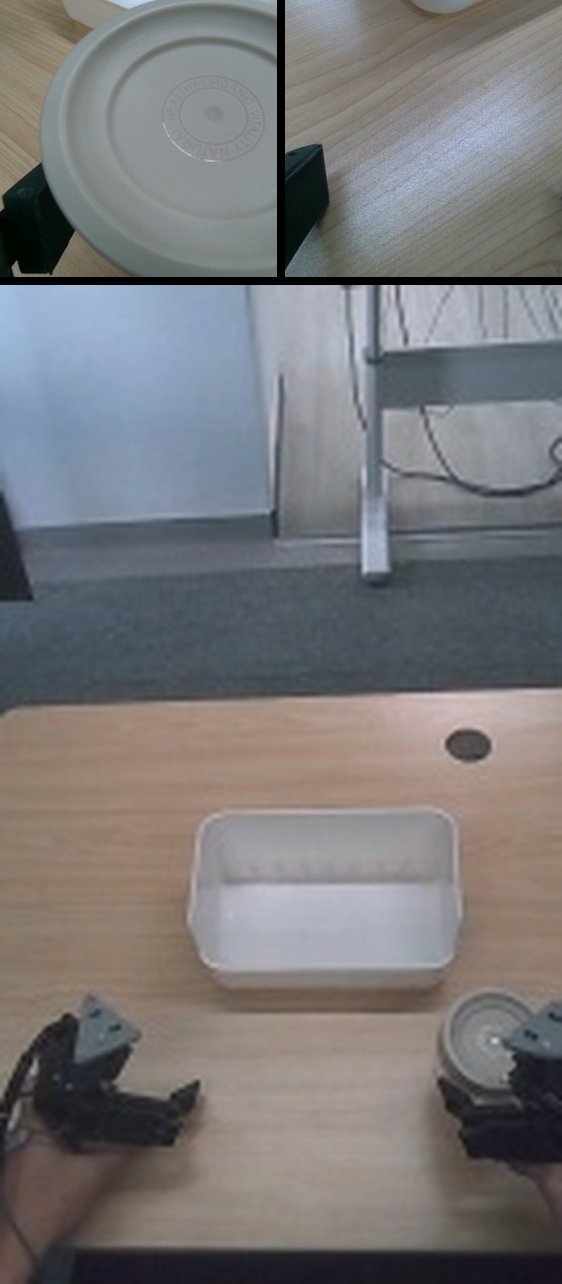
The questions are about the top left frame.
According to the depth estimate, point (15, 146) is 8 inches from the camera.
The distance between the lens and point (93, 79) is 3 inches.
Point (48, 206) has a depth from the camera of 3 inches.
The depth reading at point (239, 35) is 3 inches.
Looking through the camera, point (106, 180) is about 3 inches away.
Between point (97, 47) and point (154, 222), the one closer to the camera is point (154, 222).
